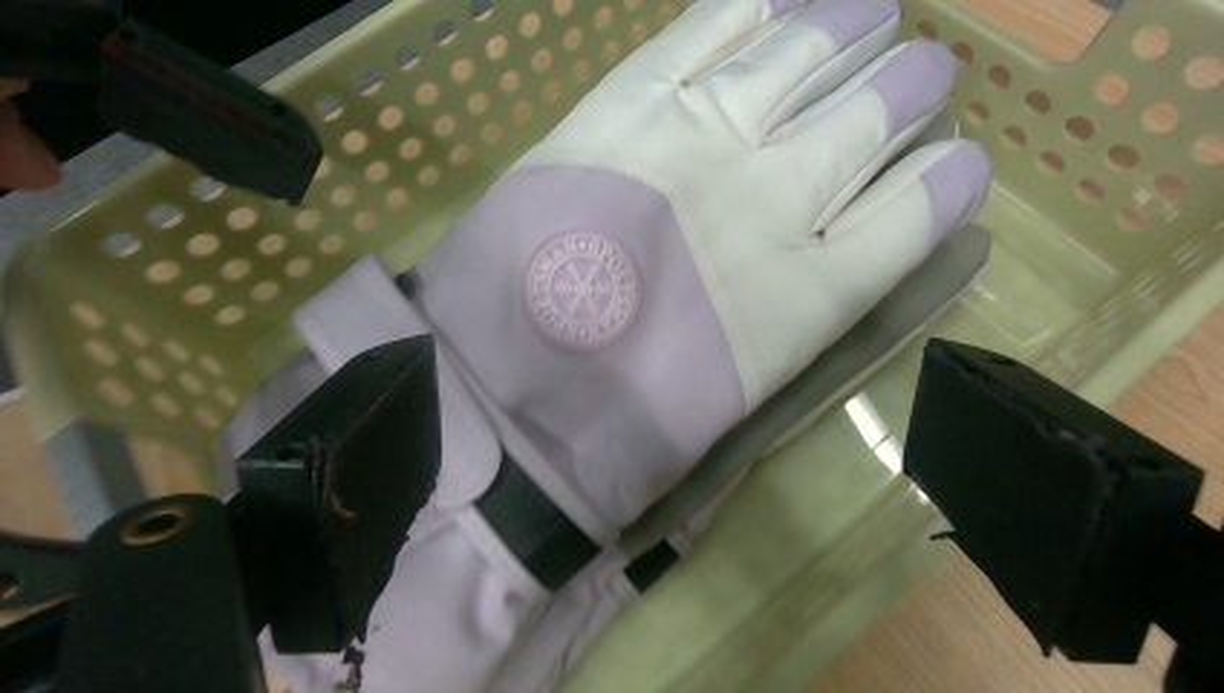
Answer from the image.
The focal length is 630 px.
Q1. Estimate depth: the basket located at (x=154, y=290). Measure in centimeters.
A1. approx. 20.3 cm

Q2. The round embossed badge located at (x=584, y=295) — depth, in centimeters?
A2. approx. 15.5 cm

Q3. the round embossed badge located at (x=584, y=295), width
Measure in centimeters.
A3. approx. 2.8 cm

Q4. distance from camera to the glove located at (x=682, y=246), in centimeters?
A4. approx. 16.1 cm

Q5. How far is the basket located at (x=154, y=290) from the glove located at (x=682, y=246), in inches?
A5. approx. 6.8 in

